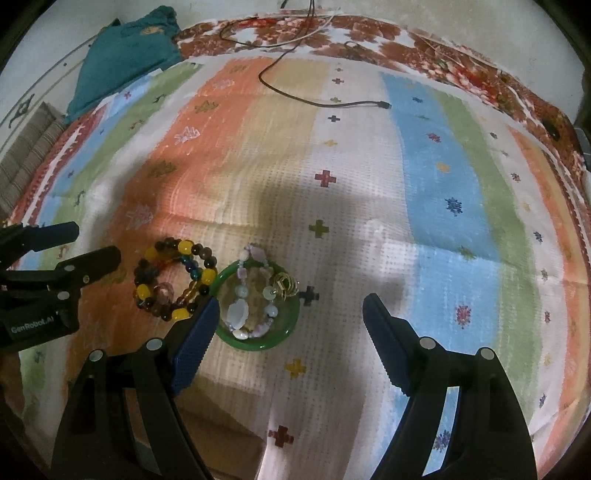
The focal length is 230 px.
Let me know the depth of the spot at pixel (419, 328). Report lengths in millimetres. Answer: ~150 millimetres
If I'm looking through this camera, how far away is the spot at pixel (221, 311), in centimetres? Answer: ~16.5 centimetres
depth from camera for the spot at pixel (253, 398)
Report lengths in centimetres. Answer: ~13.5 centimetres
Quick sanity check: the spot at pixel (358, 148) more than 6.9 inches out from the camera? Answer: Yes
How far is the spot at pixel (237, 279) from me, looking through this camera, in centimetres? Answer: ~17.5 centimetres
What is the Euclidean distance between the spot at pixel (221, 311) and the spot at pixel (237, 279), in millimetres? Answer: ~29 millimetres
